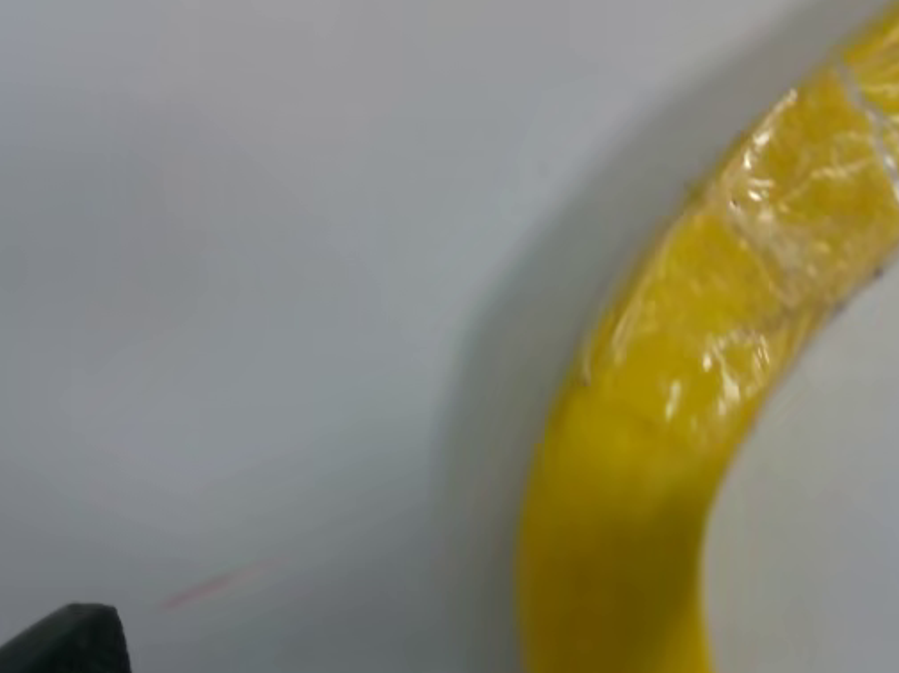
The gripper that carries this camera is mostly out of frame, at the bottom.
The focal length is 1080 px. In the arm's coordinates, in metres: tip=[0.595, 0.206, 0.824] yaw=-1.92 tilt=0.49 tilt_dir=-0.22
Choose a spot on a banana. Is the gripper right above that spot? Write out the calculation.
Banana: pixel (682, 506)
Spot straight below the gripper: (593, 615)
Offset right in the image ~ 0.015 m
Offset up in the image ~ 0.017 m
Image right, in the arm's axes = (cos(yaw), sin(yaw)) = (cos(-1.92), sin(-1.92)) = (-0.342, -0.940)
Image up, in the arm's axes = (-sin(yaw), cos(yaw)) = (0.940, -0.342)
Move = offset right * image right + offset up * image up = 0.015 * (-0.342, -0.940) + 0.017 * (0.940, -0.342) = (0.011, -0.020) m
New position = tip + move = (0.595, 0.206) + (0.011, -0.020) = (0.606, 0.186) m
Distance to move = sqrt(0.011**2 + (-0.020)**2) = 0.023 m
Lined up (within 0.02 m)? 0.023 >= 0.02, so no
